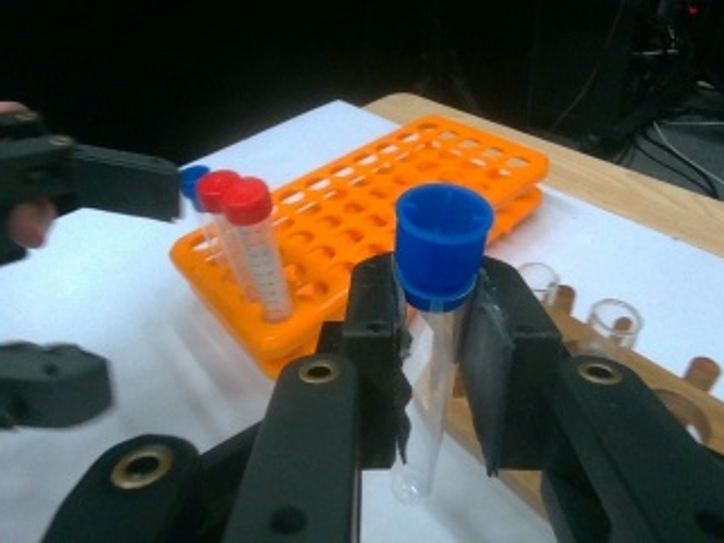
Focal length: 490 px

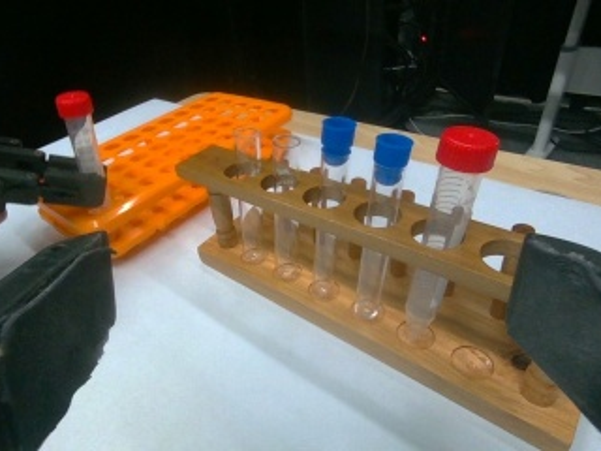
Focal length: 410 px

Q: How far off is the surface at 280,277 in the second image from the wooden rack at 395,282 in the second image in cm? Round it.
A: 7 centimeters.
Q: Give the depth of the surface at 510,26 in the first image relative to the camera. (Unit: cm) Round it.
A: 141 centimeters.
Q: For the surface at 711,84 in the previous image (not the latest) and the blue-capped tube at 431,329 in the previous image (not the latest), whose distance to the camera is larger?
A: The surface at 711,84 in the previous image (not the latest).
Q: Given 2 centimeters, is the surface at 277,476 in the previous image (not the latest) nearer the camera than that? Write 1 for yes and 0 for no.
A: 0
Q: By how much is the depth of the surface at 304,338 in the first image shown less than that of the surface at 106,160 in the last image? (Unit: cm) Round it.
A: 11 centimeters.
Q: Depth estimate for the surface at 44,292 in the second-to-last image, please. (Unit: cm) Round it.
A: 38 centimeters.
